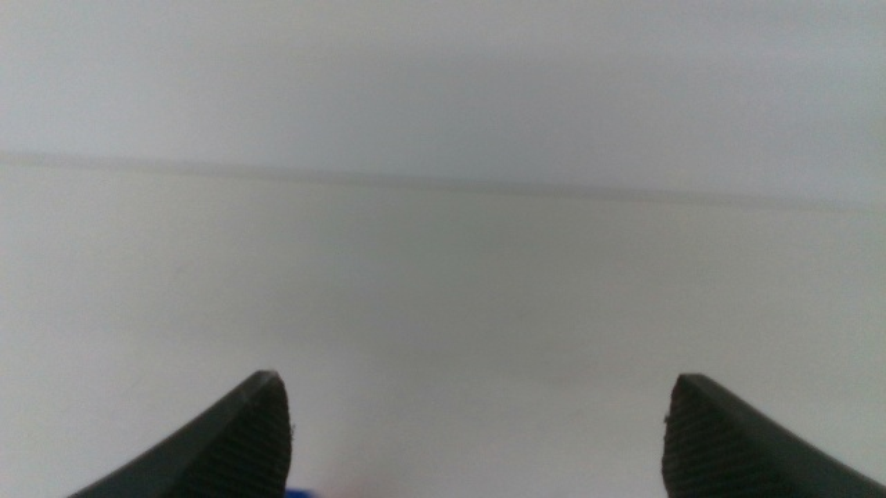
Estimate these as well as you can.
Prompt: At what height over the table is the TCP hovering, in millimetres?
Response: 398

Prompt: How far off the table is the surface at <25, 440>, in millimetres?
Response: 0

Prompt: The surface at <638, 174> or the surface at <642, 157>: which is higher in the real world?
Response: surface at <642, 157>

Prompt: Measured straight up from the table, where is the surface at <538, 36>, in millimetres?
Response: 184

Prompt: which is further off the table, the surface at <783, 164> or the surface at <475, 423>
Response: surface at <783, 164>

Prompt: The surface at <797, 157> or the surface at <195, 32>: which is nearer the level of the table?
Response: surface at <797, 157>

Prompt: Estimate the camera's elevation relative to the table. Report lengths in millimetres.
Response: 514

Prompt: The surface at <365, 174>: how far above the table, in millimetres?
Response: 15

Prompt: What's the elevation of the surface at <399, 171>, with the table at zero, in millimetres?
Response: 23

